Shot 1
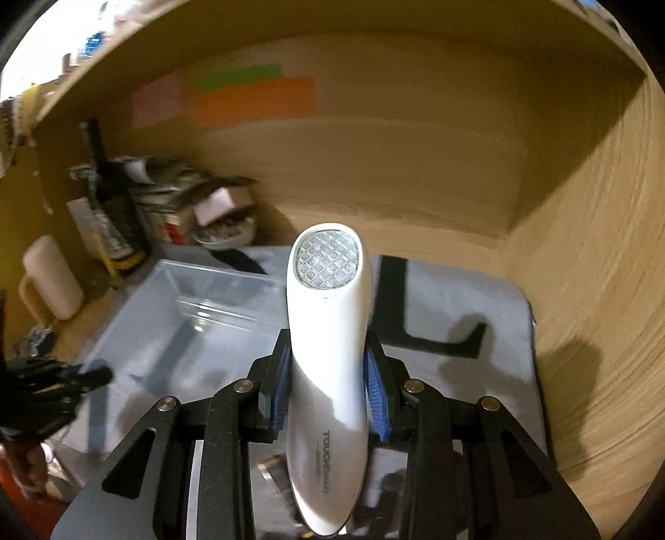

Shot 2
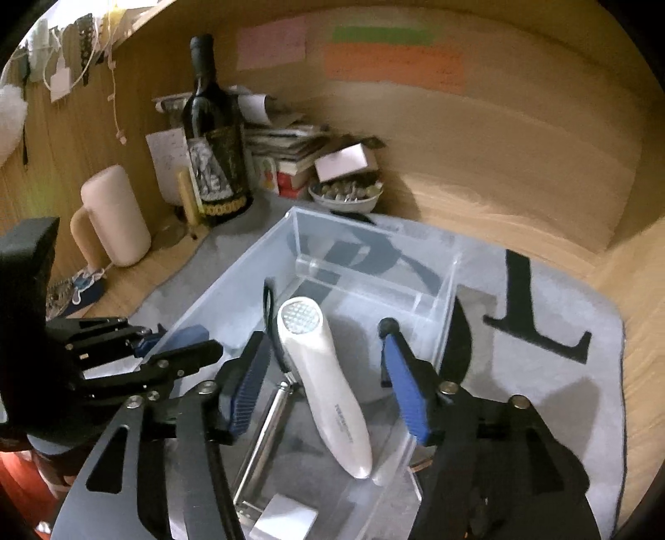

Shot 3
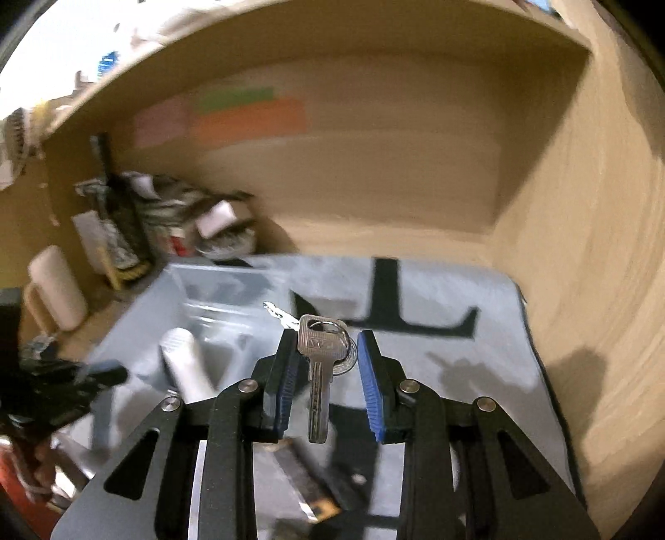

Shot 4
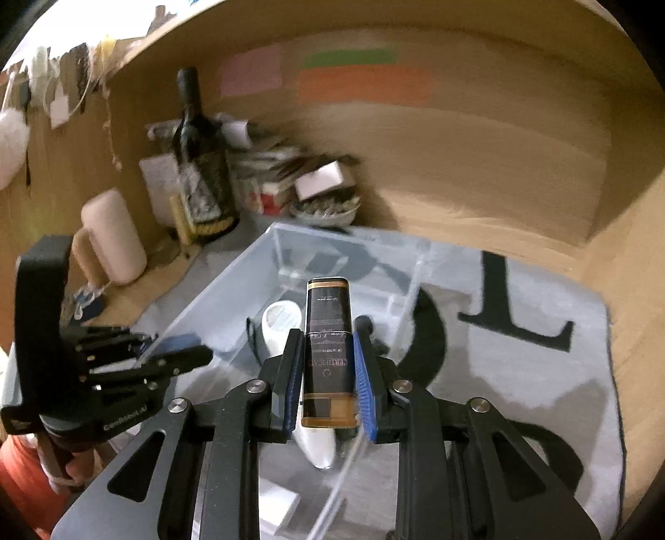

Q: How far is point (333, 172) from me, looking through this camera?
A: 34.5 cm
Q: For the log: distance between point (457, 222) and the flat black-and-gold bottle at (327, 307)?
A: 34.4 cm
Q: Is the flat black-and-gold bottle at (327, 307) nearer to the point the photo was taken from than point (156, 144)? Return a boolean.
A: true
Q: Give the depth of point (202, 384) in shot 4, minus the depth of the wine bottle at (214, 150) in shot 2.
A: -5.1 cm
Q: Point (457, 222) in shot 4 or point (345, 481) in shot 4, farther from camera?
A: point (457, 222) in shot 4
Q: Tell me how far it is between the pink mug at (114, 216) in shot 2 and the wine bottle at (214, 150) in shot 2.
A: 18.2 cm
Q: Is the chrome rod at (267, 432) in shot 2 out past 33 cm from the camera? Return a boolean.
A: false
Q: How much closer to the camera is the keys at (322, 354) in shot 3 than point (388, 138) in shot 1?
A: 20.6 cm
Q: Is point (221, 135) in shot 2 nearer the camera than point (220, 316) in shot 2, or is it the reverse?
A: point (220, 316) in shot 2
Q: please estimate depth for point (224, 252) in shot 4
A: 35.4 cm
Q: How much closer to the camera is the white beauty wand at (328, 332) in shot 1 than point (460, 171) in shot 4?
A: 22.8 cm
